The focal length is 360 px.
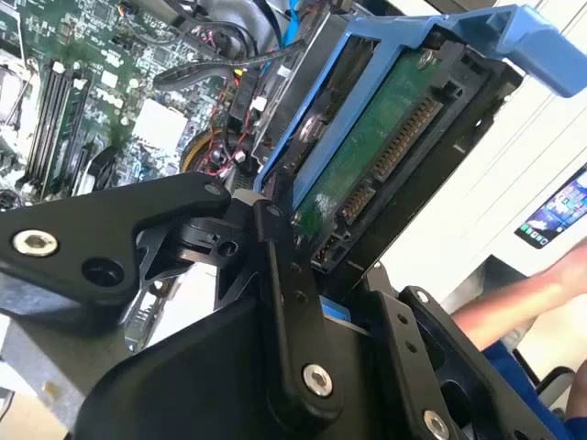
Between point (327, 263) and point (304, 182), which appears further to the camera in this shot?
point (304, 182)

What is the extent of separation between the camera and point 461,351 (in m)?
0.101

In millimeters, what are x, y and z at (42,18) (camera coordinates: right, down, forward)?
(-234, -187, 337)

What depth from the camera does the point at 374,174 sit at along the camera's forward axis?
0.106 metres

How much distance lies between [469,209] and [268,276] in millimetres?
475

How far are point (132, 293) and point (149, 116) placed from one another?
1.178ft

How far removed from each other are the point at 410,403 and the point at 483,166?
0.453 metres

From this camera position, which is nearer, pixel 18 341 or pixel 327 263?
pixel 18 341

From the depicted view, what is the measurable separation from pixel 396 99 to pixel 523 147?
42.3 centimetres

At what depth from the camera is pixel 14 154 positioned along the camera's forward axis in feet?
1.314

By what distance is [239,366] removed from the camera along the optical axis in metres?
0.069

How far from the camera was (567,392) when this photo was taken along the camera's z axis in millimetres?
1159

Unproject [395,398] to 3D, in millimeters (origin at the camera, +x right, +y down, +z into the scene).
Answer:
(22, 38, 76)

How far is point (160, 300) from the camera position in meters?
0.416

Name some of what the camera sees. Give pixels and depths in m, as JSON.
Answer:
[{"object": "disk", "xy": [371, 151], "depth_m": 0.107}]

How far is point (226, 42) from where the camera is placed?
1.172 ft

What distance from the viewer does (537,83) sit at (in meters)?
0.399

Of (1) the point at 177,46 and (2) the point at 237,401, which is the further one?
(1) the point at 177,46
